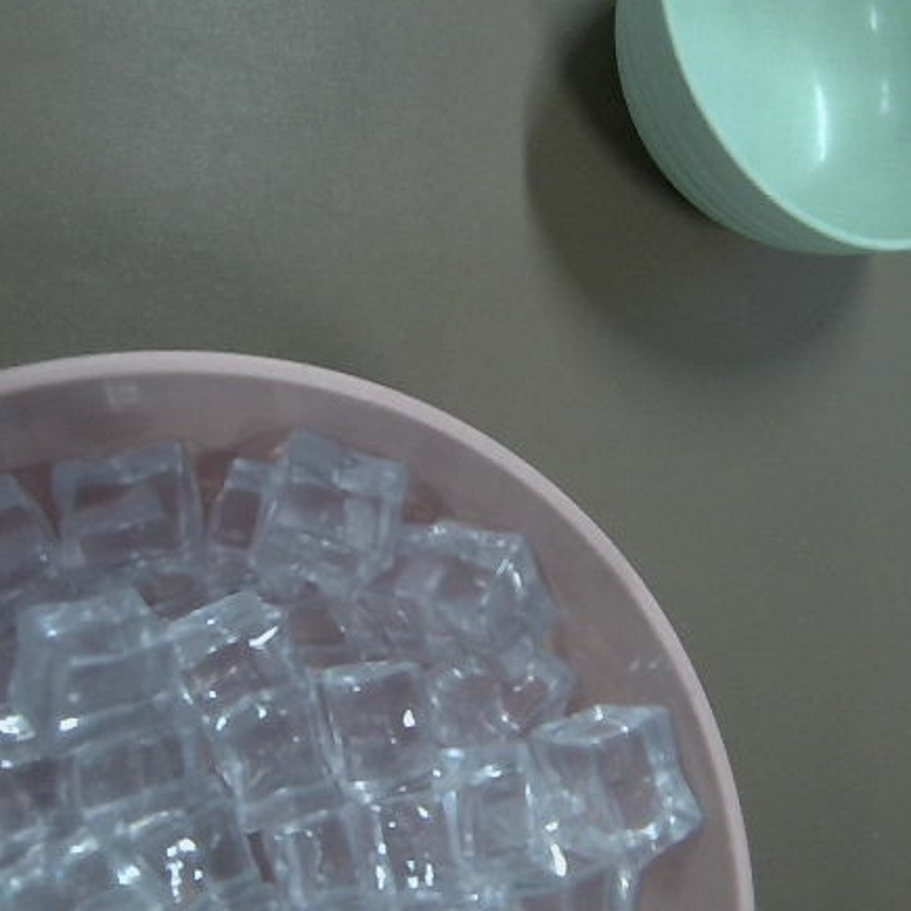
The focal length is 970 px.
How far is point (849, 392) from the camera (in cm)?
33.0
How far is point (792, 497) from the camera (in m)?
0.32
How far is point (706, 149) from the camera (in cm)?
25.3
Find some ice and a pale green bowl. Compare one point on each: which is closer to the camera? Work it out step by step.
Ice: pixel (623, 805), depth ≈ 19.0 cm
Pale green bowl: pixel (824, 57), depth ≈ 32.9 cm
Comparison: 19.0 < 32.9
Closer: ice
